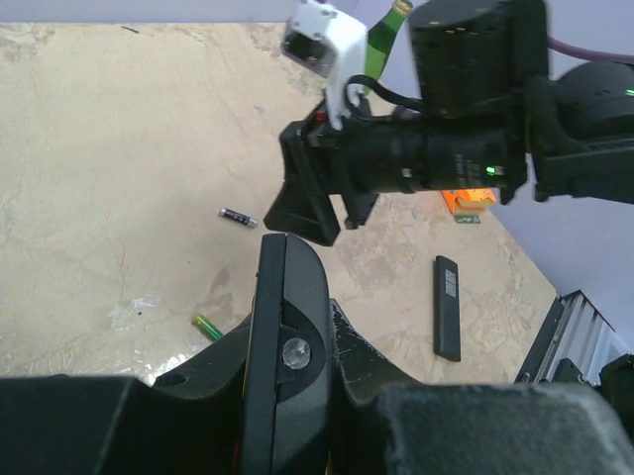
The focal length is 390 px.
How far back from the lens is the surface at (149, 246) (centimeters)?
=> 37.4
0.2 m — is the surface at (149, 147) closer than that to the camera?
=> no
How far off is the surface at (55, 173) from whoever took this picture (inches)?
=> 14.3
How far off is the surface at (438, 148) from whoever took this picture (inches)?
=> 9.6
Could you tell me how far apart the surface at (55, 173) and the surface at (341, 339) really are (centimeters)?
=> 38.2
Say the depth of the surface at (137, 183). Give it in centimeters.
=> 40.1
